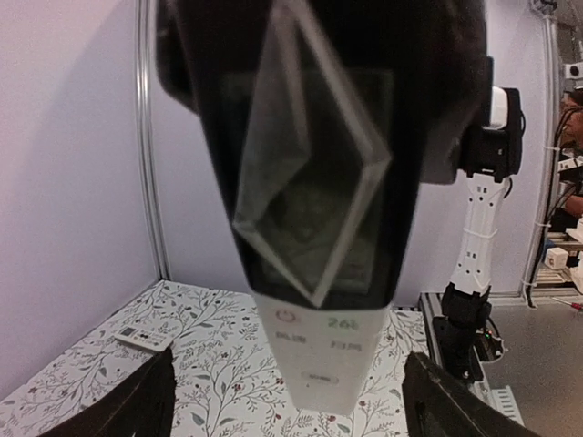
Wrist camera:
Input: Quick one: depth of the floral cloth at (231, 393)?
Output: 444mm
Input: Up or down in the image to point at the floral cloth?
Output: down
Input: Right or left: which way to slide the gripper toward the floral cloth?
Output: left
